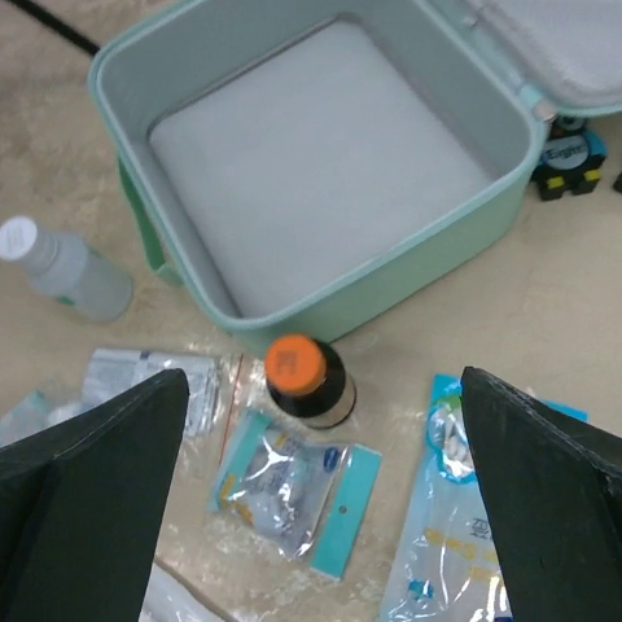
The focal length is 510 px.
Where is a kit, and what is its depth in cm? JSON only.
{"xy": [324, 154], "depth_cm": 39.1}
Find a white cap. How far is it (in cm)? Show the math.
Position in the image: (25, 242)
Endpoints: (15, 260), (38, 226)
Span in pixels = √((38 − 15)² + (260 − 226)²) = 41 px
Actual span ≈ 2.4 cm
Depth = focal length × actual span / span in pixels = 510 × 2.4 / 41 = 29.9 cm
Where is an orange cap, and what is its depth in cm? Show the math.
Position in the image: (296, 362)
Endpoints: (264, 364), (325, 364)
Span in pixels = 325 − 264 = 61 px
Actual span ≈ 3.0 cm
Depth = focal length × actual span / span in pixels = 510 × 3.0 / 61 = 25.1 cm
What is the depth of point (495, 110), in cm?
31.6
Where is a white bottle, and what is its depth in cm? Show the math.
Position in the image: (65, 268)
Endpoints: (48, 296), (79, 236)
Span in pixels = √((79 − 48)² + (296 − 236)²) = 68 px
Actual span ≈ 4.3 cm
Depth = focal length × actual span / span in pixels = 510 × 4.3 / 68 = 32.2 cm
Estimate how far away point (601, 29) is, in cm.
28.6
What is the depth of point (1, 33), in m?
0.506
